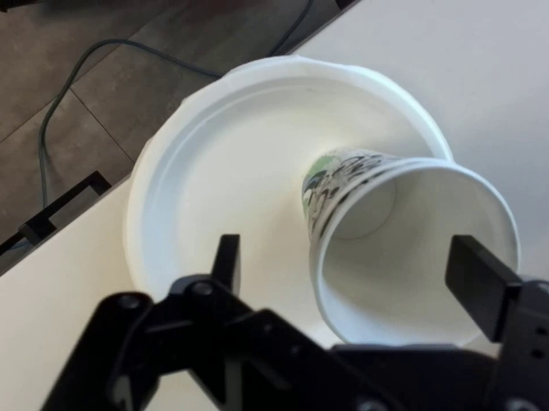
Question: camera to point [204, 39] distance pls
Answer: 104.1 centimetres

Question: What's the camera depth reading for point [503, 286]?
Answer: 12.7 centimetres

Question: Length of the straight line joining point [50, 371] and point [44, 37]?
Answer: 96.1 centimetres

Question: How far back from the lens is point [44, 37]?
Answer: 101.1 centimetres

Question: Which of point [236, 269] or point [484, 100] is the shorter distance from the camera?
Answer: point [236, 269]

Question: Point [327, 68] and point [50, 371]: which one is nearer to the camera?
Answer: point [327, 68]

